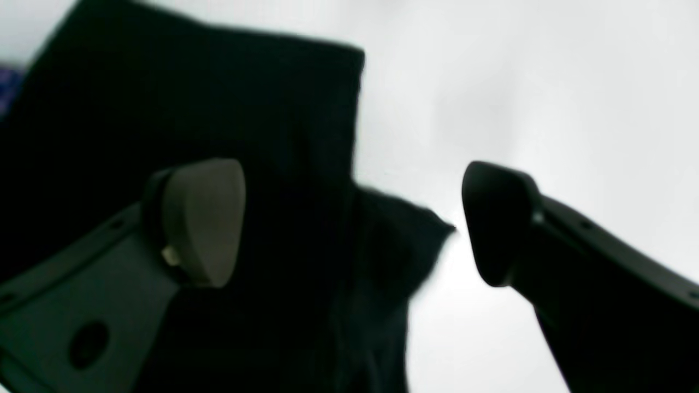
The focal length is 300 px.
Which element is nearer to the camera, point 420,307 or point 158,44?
point 158,44

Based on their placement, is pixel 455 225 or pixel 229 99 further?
pixel 455 225

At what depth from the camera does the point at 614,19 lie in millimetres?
238

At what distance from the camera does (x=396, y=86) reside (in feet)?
0.705

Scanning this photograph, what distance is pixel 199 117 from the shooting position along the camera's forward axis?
149 mm

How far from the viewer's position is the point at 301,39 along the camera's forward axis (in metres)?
0.195

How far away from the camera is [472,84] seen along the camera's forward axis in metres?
0.224

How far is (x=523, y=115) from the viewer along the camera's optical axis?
0.230 metres

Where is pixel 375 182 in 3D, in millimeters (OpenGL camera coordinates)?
(18, 10, -212)

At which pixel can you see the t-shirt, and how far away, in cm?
[190, 109], 14.8 cm

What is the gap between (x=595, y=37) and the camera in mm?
236

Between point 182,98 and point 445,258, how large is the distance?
7.82 inches

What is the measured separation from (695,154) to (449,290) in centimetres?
25.2

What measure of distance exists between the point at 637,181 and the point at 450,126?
6.81 inches

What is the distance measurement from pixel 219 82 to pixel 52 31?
4.14 inches

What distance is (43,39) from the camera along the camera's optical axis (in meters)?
0.174

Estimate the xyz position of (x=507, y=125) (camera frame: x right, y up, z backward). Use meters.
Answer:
(0.121, 0.055, -0.229)
